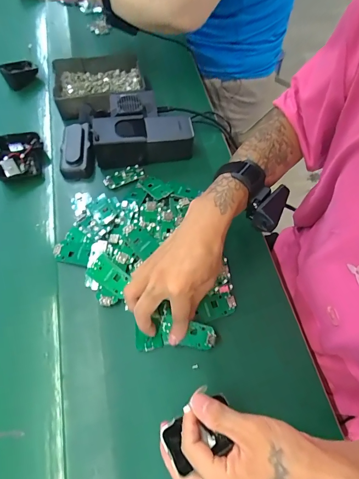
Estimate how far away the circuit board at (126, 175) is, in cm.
50.6
